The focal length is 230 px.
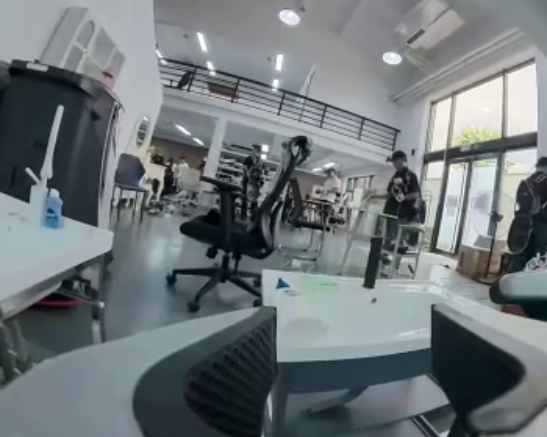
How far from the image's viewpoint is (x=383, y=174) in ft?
22.426

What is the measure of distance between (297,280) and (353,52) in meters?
7.811

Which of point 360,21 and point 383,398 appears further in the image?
point 360,21

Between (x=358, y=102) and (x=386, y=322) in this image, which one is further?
(x=358, y=102)

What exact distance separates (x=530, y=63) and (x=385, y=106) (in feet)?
14.905

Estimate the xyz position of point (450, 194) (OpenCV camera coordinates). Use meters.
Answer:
(4.198, -0.525, 4.576)

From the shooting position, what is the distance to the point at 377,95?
21.074 ft

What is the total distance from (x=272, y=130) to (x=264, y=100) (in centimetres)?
95.8

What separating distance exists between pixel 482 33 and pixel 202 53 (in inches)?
307.70

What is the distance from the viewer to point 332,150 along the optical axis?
21.630 ft

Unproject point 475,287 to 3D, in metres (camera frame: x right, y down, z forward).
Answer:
(2.601, 1.048, 2.357)

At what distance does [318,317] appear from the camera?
0.413 m

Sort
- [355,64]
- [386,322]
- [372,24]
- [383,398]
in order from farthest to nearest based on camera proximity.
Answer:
[355,64], [372,24], [383,398], [386,322]

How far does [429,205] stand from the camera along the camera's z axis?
5273mm

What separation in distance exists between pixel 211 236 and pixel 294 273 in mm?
763

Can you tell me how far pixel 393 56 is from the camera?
15.392 ft

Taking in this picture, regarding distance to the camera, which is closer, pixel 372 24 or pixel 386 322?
pixel 386 322

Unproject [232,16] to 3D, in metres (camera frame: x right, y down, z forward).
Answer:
(-1.602, -5.562, 5.610)

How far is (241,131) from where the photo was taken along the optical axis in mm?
6880

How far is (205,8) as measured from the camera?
545.0cm

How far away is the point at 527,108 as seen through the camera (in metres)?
2.424

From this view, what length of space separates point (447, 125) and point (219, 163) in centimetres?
641.9

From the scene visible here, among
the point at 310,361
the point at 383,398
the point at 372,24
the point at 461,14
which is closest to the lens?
the point at 310,361
